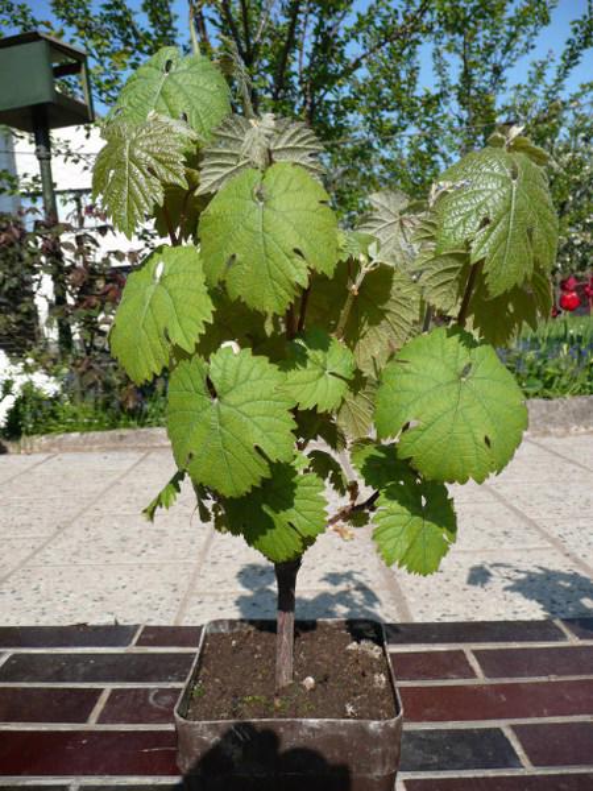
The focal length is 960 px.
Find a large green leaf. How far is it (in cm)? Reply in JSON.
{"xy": [451, 406], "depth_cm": 95.2}
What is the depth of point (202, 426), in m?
0.94
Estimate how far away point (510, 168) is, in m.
0.91
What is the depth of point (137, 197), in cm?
94.4
